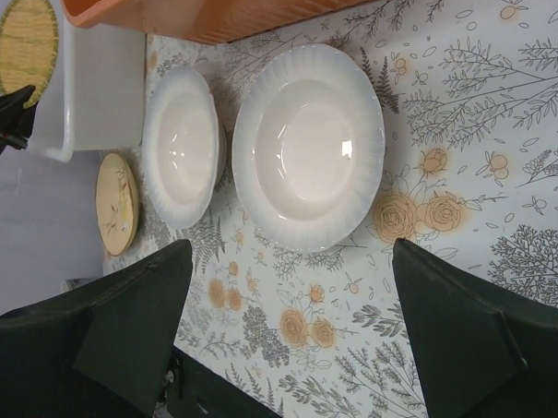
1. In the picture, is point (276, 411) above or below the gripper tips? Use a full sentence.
In the picture, point (276, 411) is below the gripper tips.
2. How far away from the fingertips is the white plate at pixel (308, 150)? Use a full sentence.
Measured at the fingertips, my distance to the white plate at pixel (308, 150) is 20.9 centimeters.
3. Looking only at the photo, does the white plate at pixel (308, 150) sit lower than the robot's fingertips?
No.
